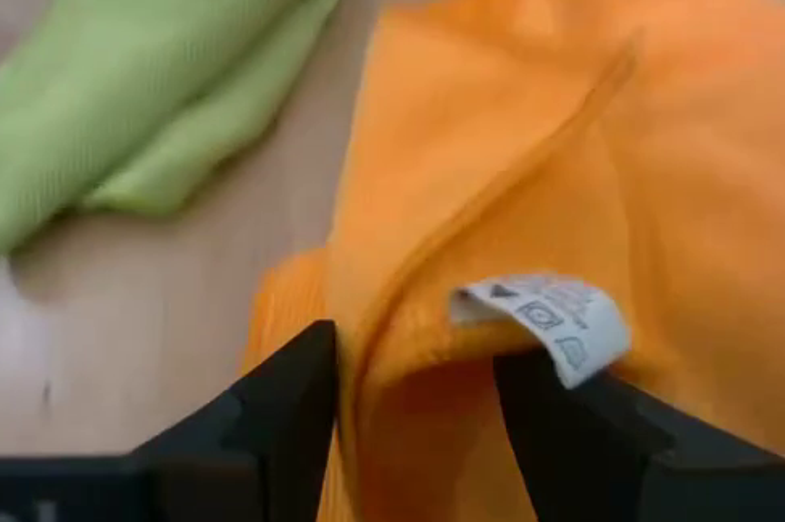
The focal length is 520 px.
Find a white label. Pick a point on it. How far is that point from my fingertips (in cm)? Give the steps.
Where the fingertips would meet: at (428, 338), depth ≈ 10.9 cm
White label: at (547, 319), depth ≈ 8.1 cm
Ahead = object depth - fingertip depth = 8.1 - 10.9 = -2.8 cm
Right of the fingertips ≈ 1.6 cm
Down from the fingertips ≈ -0.8 cm
Total distance = √(ahead² + right² + down²) = √((-2.8)² + 1.6² + (-0.8)²) = 3.3 cm
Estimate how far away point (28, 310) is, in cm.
19.8
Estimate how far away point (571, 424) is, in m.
0.075
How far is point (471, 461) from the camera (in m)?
0.108
